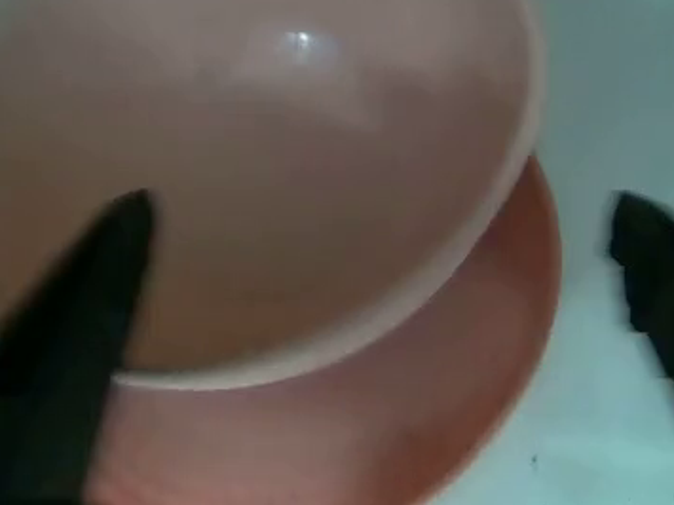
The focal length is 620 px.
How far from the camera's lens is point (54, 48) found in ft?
0.591

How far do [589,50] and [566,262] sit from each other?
3.05 inches

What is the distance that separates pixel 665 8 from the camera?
0.197 metres

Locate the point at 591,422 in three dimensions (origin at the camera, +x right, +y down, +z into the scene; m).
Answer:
(0.067, 0.044, 0.164)

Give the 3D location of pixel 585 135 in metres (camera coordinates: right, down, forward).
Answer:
(0.073, -0.034, 0.181)

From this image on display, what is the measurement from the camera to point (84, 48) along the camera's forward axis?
7.26 inches

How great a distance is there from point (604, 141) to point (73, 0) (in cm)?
16.0

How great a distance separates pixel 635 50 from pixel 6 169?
18.9 cm

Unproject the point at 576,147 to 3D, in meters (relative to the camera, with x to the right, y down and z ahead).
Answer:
(0.070, -0.031, 0.180)

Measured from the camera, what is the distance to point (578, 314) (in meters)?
0.163

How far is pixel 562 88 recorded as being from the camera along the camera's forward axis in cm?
19.2

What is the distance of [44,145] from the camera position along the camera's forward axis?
17.8 cm

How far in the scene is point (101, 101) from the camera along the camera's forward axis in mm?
188

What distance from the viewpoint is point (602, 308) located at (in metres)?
0.163

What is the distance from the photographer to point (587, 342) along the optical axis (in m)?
0.164

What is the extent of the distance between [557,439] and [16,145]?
0.545ft
